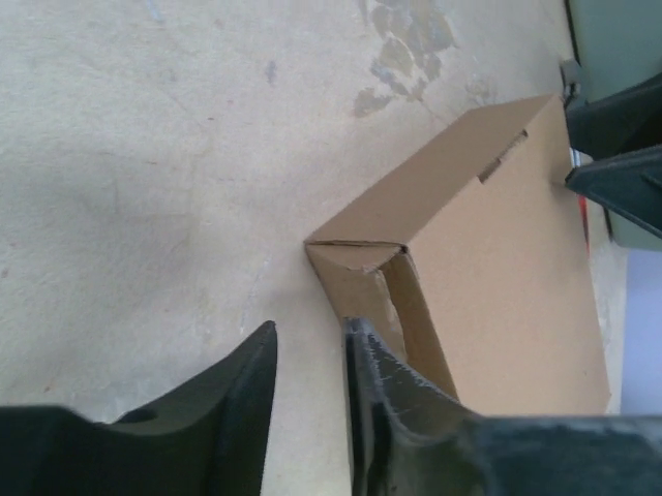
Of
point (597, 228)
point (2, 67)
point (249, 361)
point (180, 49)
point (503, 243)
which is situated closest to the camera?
point (249, 361)

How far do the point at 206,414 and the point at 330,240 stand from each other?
0.129 m

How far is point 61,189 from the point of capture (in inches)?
5.59

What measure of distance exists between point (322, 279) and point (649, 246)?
0.504 metres

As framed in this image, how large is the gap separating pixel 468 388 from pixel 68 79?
0.196 metres

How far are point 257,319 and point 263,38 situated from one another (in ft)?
0.399

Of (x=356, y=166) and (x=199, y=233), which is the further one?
(x=356, y=166)

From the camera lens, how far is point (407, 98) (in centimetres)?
26.2

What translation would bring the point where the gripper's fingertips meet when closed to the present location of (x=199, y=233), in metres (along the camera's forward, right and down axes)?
(0.027, -0.047, -0.031)

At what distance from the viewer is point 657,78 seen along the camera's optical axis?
283 millimetres

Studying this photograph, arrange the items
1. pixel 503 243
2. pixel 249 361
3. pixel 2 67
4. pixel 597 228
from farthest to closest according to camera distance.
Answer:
1. pixel 597 228
2. pixel 503 243
3. pixel 2 67
4. pixel 249 361

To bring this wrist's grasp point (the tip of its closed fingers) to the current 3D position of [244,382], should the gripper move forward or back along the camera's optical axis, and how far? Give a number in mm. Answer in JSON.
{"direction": "back", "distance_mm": 55}

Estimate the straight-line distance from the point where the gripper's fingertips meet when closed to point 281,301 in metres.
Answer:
0.057

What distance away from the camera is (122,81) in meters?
0.154

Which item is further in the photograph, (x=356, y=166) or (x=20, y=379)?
(x=356, y=166)

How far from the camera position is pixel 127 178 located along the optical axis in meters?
0.156

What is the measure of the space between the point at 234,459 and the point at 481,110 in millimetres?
278

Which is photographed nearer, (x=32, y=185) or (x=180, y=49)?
(x=32, y=185)

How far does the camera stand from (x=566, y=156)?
27.6 cm

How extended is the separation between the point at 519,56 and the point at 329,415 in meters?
0.324

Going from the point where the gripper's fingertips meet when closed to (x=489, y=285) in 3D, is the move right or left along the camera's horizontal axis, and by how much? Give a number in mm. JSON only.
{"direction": "right", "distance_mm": 81}

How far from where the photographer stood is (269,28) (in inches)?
7.65

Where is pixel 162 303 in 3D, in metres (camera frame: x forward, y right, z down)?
(0.165, -0.062, 0.021)

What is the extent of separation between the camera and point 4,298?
5.21 inches

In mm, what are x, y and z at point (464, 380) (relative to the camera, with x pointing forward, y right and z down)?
(198, 61, 60)

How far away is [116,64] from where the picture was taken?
0.152 meters

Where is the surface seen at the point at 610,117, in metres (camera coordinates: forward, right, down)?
(0.288, 0.185, -0.086)
